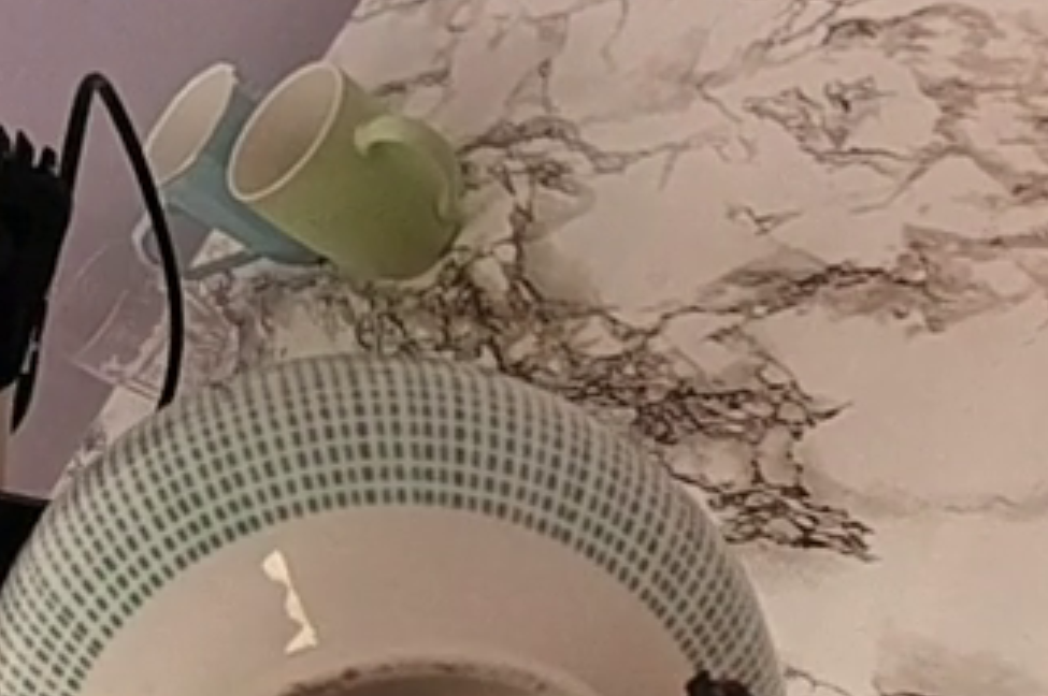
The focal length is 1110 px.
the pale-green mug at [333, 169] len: 12.3cm
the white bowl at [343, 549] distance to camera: 11.3cm
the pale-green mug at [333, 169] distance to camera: 51.8cm
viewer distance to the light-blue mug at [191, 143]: 62.4cm
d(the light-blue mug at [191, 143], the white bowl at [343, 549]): 52.6cm
